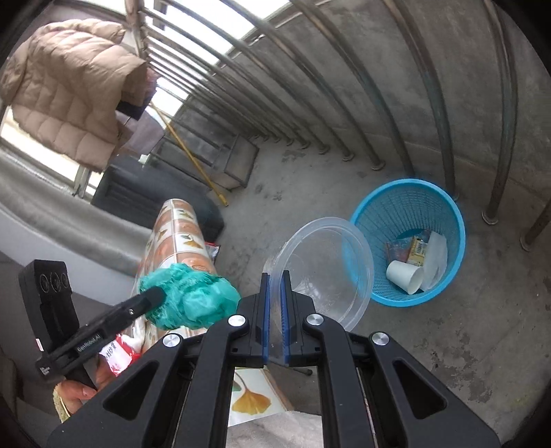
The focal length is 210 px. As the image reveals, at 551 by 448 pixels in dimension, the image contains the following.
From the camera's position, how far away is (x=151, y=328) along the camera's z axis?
365 millimetres

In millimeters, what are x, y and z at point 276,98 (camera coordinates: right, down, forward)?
(9, -560, 803)

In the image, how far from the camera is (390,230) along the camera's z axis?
1.659 ft

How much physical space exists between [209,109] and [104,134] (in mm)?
1097

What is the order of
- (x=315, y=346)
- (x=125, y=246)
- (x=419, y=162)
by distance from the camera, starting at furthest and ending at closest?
(x=125, y=246) → (x=419, y=162) → (x=315, y=346)

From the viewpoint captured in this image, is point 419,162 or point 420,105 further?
point 419,162

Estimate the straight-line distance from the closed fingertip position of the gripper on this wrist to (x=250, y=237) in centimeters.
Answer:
97.5

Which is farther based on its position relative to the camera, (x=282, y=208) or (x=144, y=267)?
(x=282, y=208)

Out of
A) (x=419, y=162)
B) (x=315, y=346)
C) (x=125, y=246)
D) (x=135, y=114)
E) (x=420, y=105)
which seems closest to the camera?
(x=315, y=346)

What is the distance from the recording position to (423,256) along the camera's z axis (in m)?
0.441

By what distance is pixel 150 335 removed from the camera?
36.1cm

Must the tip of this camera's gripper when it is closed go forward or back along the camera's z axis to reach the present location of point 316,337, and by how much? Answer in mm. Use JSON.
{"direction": "back", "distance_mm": 56}

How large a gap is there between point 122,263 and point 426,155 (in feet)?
4.840

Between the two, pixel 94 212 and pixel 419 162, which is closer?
pixel 419 162

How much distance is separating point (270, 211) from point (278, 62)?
0.692 metres

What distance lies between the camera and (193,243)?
20.29 inches

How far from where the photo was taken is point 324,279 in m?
0.163

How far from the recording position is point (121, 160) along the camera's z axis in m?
0.923

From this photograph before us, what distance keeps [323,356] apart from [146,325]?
50.0cm

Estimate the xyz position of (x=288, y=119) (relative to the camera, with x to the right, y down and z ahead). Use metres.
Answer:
(0.069, -0.540, 0.971)

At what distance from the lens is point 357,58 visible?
0.318 m

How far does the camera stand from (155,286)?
0.161 m

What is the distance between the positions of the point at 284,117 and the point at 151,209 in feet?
2.787

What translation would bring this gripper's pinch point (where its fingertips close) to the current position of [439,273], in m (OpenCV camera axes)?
(0.399, 0.075, 0.263)

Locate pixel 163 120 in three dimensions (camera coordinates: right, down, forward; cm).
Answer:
(-76.3, -73.4, 118.8)

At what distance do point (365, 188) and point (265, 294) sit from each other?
72.5cm

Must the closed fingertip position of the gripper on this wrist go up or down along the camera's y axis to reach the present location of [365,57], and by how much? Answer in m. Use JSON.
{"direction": "up", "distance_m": 0.450}
